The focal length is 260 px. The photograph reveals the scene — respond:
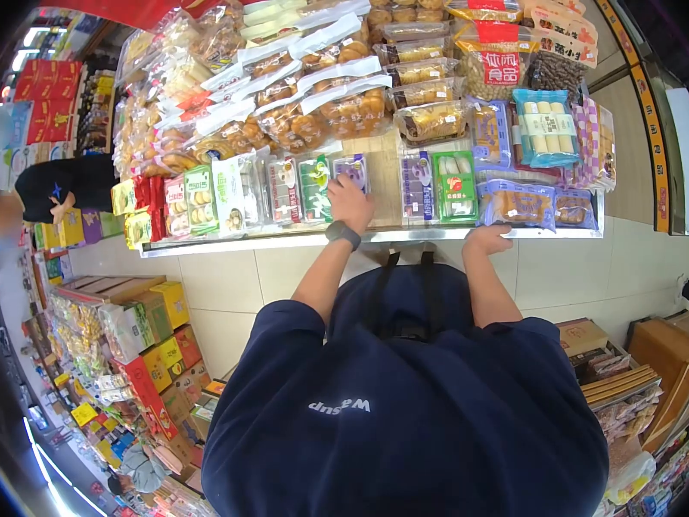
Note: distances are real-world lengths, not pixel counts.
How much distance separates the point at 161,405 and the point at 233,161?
6.037ft

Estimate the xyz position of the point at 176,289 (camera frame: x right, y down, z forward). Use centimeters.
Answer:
(-135.2, 24.3, 180.4)

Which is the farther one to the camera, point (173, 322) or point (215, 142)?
point (173, 322)

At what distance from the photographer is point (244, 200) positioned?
60.2 cm

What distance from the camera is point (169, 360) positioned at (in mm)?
1650

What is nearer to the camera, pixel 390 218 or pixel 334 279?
pixel 334 279

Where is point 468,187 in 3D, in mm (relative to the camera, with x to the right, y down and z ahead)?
(271, -156, 519)

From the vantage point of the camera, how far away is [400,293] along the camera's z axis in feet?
1.477

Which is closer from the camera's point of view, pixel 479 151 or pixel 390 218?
pixel 479 151

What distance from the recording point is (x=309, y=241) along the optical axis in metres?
0.928

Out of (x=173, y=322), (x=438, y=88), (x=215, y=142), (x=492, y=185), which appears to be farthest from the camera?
(x=173, y=322)

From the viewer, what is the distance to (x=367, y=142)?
24.57 inches

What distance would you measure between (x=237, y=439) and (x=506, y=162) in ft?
2.258

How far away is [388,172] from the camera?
626 millimetres

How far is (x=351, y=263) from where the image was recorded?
28.77 inches

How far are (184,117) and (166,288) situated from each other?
1.647 m

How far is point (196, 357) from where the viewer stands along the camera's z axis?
6.484 ft

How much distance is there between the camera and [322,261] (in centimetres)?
45.7

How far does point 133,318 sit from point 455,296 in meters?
1.896

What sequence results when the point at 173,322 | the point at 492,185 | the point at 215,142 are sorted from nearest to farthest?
1. the point at 492,185
2. the point at 215,142
3. the point at 173,322

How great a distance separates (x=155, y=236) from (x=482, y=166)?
38.65 inches

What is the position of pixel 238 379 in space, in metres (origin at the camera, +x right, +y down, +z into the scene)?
(-0.128, 0.145, 0.275)

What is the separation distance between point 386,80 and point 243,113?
1.078 feet
